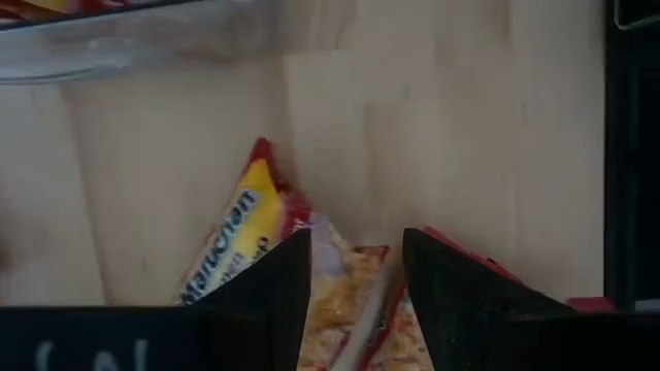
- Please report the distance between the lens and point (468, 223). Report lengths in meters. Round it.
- Approximately 0.22 m
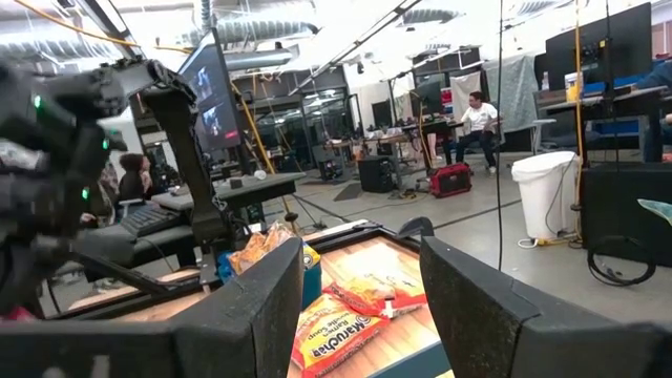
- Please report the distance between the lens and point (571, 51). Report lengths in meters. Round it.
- Approximately 2.45 m
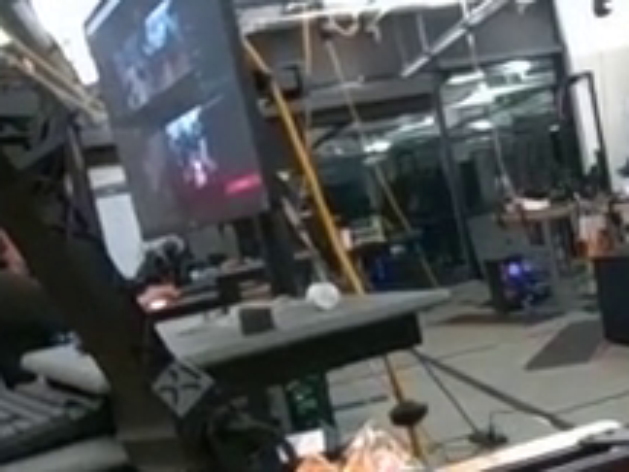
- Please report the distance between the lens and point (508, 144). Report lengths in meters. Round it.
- Approximately 5.65 m
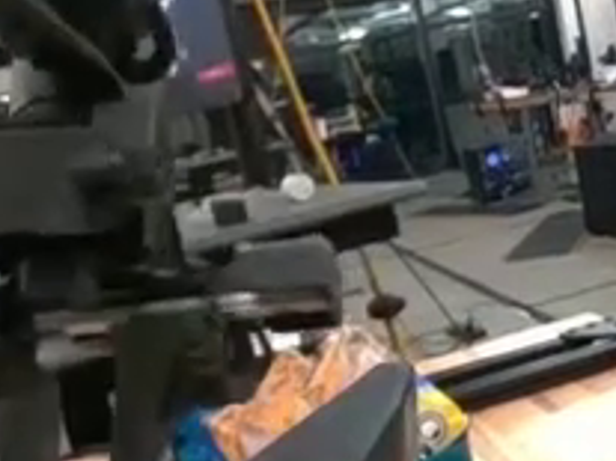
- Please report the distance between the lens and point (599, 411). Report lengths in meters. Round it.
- Approximately 0.72 m
